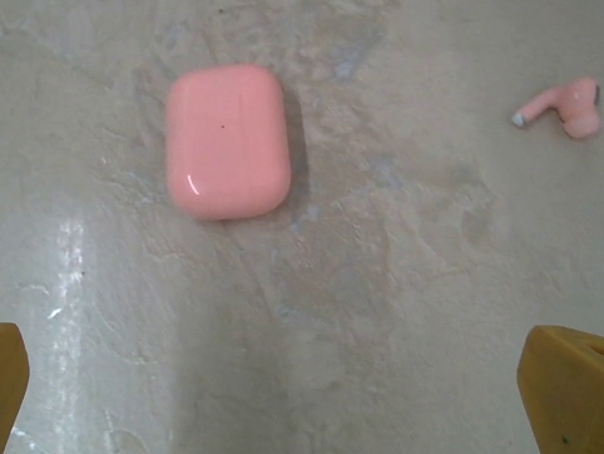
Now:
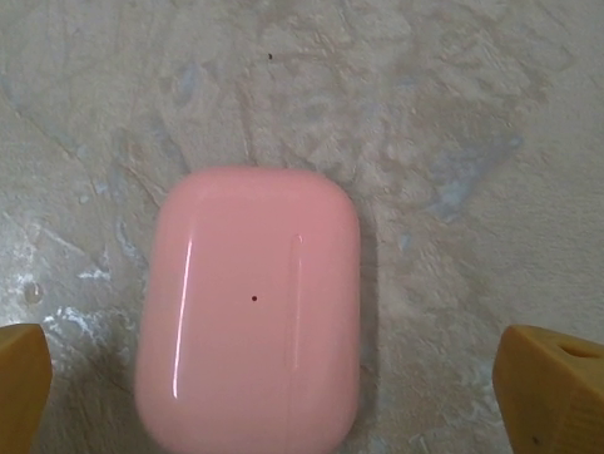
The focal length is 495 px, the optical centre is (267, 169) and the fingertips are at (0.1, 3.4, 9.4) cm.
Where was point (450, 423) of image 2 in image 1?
[354, 192]
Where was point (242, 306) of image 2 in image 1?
[217, 132]
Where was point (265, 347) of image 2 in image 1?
[232, 150]
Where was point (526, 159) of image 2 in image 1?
[390, 42]
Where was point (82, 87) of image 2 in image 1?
[109, 49]
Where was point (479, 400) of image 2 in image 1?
[370, 178]
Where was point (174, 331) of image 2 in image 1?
[183, 153]
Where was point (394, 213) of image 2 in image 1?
[308, 86]
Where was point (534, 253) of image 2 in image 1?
[398, 95]
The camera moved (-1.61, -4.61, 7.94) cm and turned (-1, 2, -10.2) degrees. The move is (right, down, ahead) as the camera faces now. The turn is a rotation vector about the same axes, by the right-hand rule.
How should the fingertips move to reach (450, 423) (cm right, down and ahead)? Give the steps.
In image 1: (354, 192)
Lens distortion: small
Without the rotation = (354, 192) rotated by (1, -2, 10.2) degrees = (332, 197)
Disparity in y = 197 - 423 = -226 px
Pixels from centre = 197 - 169 = 28 px
Depth = (focal length · move down - pixels from centre · move ahead) / disparity = (495 · (-4.61) - 28 · 7.94) / (-226) = (-2281.95 - 222.32) / (-226) = -2504.27 / (-226) = 11.1 cm
Right of the camera = (x - centre x) · depth / focal length = (450 - 267) · 11.1 / 495 = 4.1 cm
Down from the camera = (y - centre y) · depth / focal length = (423 - 169) · 11.1 / 495 = 5.7 cm
From the fingertips = (right, down, depth) - fingertips = (4.1, 5.7, 11.1) - (0.1, 3.4, 9.4) = (4.0, 2.3, 1.7) cm
Between the fingers? no
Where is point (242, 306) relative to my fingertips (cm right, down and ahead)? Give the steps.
In image 1: (217, 132)
Lens distortion: small
Without the rotation = (217, 132) rotated by (1, -2, 10.2) degrees = (208, 113)
Disparity in y = 113 - 306 = -193 px
Pixels from centre = 113 - 169 = -56 px
Depth = (focal length · move down - pixels from centre · move ahead) / disparity = (495 · (-4.61) - (-56) · 7.94) / (-193) = (-2281.95 - (-444.64)) / (-193) = -1837.31 / (-193) = 9.5 cm
Right of the camera = (x - centre x) · depth / focal length = (242 - 267) · 9.5 / 495 = -0.5 cm
Down from the camera = (y - centre y) · depth / focal length = (306 - 169) · 9.5 / 495 = 2.6 cm
From the fingertips = (right, down, depth) - fingertips = (-0.5, 2.6, 9.5) - (0.1, 3.4, 9.4) = (-0.6, -0.8, 0.1) cm
Between the fingers? yes
